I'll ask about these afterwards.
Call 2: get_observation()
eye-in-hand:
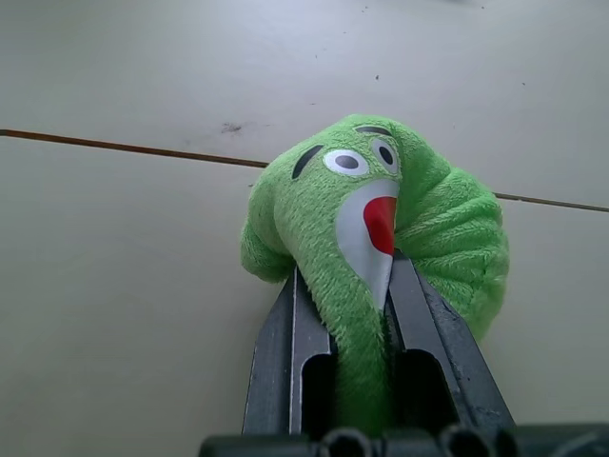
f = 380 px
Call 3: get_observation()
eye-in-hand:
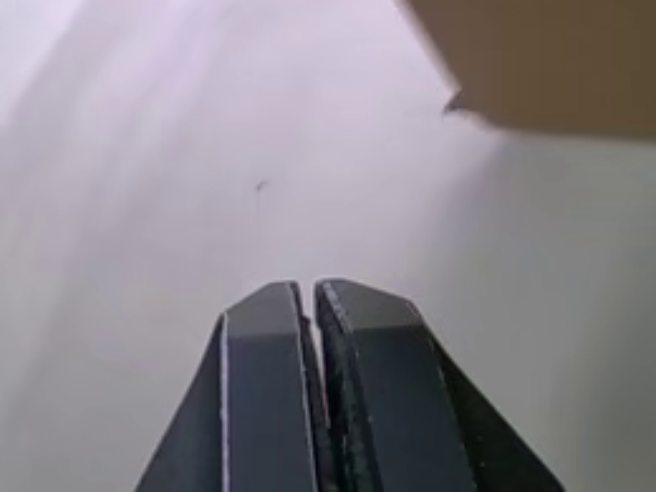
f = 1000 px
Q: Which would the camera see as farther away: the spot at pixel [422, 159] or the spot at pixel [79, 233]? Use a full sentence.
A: Depth comparison of the spot at pixel [422, 159] and the spot at pixel [79, 233]: the farther is the spot at pixel [79, 233].
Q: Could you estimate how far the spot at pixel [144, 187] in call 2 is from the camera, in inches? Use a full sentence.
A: By my estimate, the spot at pixel [144, 187] in call 2 is 5.3 inches from the camera.
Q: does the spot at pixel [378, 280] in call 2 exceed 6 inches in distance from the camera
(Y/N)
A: N.
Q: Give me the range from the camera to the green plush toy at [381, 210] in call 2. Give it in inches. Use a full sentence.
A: The green plush toy at [381, 210] in call 2 sits 3.1 inches from the camera.
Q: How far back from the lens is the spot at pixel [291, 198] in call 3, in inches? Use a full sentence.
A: The camera is separated from the spot at pixel [291, 198] in call 3 by 11.1 inches.
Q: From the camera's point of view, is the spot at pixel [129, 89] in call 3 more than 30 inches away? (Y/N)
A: N.
